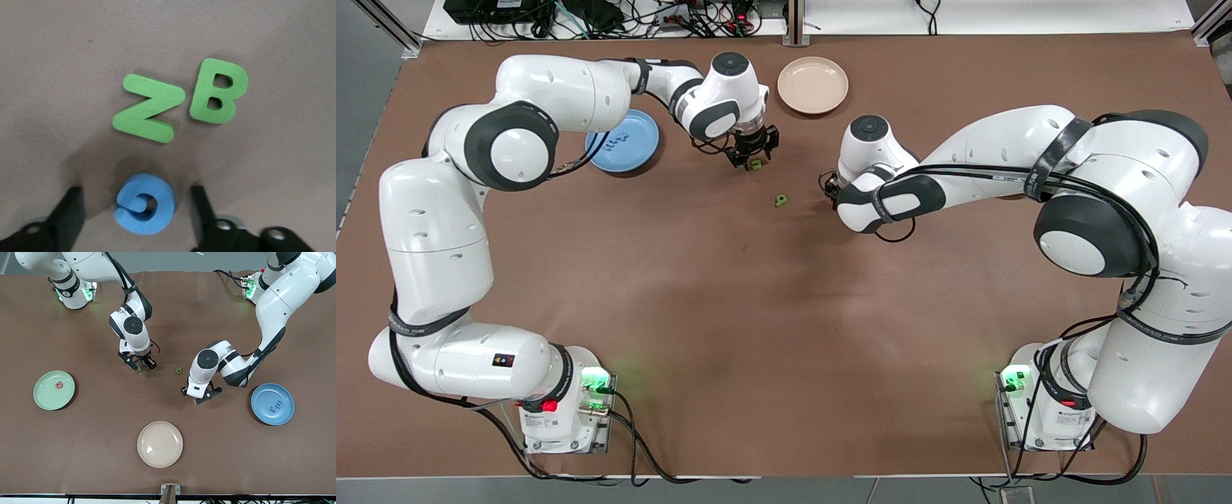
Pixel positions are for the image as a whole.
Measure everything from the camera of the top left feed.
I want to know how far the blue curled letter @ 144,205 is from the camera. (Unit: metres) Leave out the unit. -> 0.143
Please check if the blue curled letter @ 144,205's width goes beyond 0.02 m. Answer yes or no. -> Yes.
